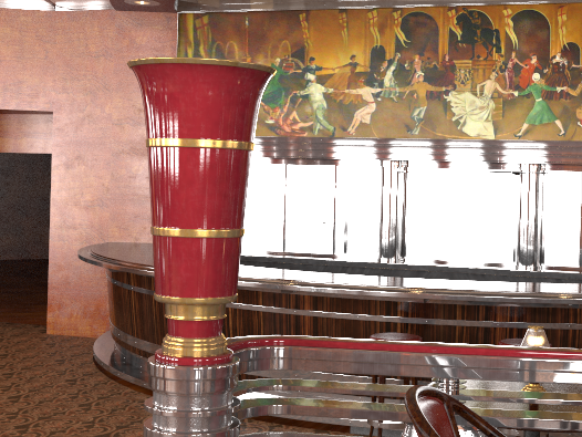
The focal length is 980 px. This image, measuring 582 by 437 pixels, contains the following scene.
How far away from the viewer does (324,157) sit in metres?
10.1

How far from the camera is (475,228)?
385 inches

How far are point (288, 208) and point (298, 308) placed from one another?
349 centimetres

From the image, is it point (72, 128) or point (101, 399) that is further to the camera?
point (72, 128)

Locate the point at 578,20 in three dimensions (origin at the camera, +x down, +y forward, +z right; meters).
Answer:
(-1.90, 9.14, 2.74)

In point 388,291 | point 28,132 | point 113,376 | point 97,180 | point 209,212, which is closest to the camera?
point 209,212

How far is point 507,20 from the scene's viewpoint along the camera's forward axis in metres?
9.40

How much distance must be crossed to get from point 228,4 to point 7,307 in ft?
18.8

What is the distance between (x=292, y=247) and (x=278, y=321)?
3.32 meters

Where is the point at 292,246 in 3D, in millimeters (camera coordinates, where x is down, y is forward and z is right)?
(294, 10543, 23)

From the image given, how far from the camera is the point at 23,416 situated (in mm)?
7299

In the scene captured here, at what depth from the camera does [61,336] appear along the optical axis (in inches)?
431

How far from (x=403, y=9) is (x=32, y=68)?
4162 millimetres

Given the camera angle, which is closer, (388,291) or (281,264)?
(388,291)

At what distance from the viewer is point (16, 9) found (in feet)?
36.1

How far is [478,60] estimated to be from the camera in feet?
31.2

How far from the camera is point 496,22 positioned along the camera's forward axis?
9443mm

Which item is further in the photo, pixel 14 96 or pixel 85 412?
pixel 14 96

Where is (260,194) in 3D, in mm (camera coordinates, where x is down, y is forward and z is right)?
(-264, 10672, -323)

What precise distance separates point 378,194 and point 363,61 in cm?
138

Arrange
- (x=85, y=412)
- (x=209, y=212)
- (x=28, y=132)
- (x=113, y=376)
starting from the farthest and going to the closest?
(x=28, y=132)
(x=113, y=376)
(x=85, y=412)
(x=209, y=212)

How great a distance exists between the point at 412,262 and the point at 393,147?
1.17 m

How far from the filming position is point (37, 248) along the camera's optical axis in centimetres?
2197
